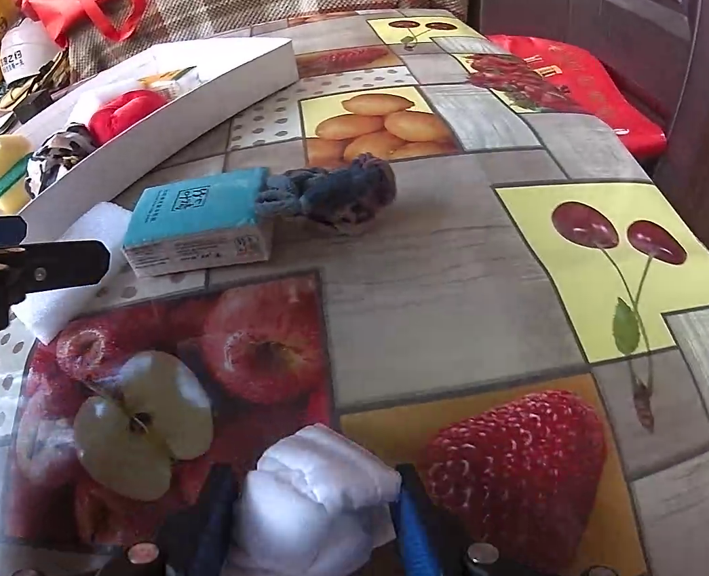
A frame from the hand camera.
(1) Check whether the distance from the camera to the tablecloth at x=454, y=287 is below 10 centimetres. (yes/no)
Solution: No.
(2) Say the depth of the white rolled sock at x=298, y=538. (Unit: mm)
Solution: About 78 millimetres.
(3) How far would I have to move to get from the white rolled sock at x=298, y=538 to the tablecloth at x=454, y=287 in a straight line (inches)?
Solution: About 4.9 inches.
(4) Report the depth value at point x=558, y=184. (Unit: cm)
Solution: About 22.2 centimetres.
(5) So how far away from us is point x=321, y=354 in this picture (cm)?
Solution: About 15.8 centimetres.
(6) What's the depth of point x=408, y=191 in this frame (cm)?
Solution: About 22.4 centimetres.
